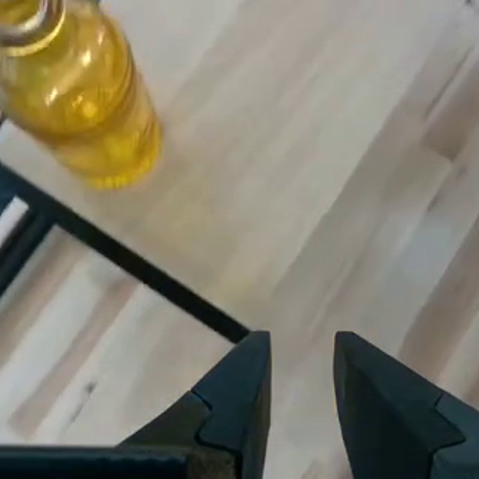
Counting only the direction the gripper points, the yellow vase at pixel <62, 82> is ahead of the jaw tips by 113 millimetres.
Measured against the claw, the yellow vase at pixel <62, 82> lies left.
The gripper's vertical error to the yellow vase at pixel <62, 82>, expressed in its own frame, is 61 millimetres up.
